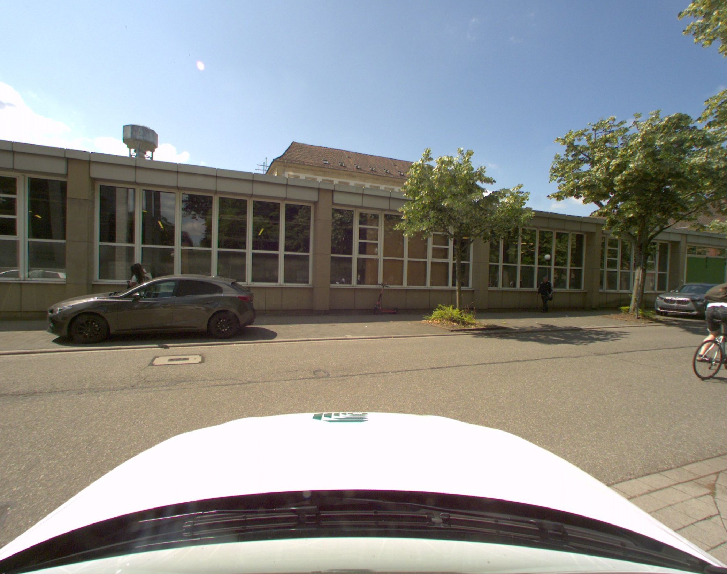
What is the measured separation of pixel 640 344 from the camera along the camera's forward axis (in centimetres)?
946

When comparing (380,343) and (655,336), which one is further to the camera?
(655,336)

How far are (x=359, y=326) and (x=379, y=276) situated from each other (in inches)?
162

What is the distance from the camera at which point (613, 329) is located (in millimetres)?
12799

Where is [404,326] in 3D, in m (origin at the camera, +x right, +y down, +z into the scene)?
(1.24, 1.23, 10.88)

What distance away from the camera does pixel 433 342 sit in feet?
28.4

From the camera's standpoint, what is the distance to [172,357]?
240 inches

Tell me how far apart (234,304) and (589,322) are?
44.8 feet

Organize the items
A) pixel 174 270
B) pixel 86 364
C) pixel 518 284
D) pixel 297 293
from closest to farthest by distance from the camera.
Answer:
pixel 86 364, pixel 174 270, pixel 297 293, pixel 518 284

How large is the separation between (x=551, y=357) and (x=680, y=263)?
843 inches

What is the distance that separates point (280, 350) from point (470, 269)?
11.5m

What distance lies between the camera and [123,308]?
22.4ft

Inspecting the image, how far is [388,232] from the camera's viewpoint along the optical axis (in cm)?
1431

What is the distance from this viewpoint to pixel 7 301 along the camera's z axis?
885 cm

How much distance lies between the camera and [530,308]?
17545mm

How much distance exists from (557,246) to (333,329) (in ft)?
46.8

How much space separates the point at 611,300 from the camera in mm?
20080

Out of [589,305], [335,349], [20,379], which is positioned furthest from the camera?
[589,305]

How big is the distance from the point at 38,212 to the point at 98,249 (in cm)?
1883

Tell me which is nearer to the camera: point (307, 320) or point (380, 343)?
point (380, 343)

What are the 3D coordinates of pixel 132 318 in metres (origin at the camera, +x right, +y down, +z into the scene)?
(-5.02, 0.67, 6.93)

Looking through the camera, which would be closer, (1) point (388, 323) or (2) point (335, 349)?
(2) point (335, 349)

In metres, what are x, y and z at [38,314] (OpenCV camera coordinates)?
(-9.62, 0.80, 9.20)
